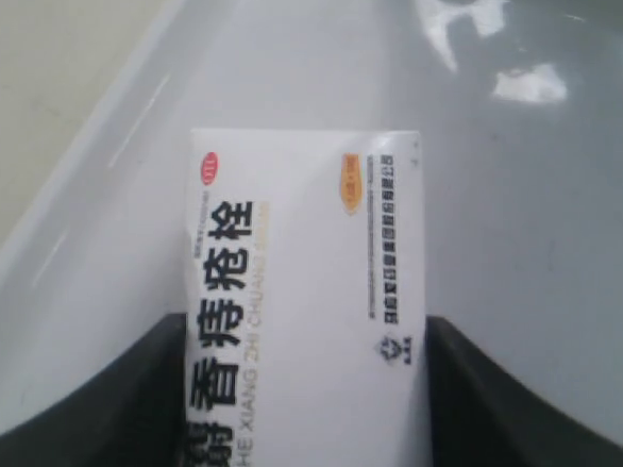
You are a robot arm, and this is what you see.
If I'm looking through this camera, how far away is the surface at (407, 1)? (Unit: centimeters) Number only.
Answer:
18.2
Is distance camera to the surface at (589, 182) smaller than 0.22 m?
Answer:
Yep
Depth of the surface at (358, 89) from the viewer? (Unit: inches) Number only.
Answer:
6.7
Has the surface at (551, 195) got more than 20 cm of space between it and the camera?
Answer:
Nope
